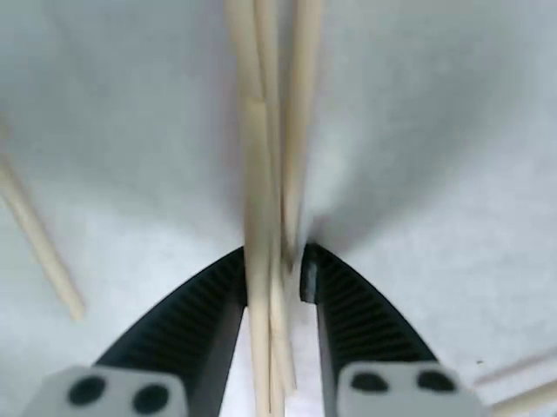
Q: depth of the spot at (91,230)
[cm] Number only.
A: 12.8
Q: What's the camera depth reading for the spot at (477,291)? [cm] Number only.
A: 12.3
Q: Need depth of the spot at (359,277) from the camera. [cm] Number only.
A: 10.7
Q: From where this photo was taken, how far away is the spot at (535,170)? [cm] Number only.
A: 9.9
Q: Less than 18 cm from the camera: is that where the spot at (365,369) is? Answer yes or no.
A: yes
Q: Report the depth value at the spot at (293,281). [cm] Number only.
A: 12.7
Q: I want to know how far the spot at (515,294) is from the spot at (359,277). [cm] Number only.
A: 5.3
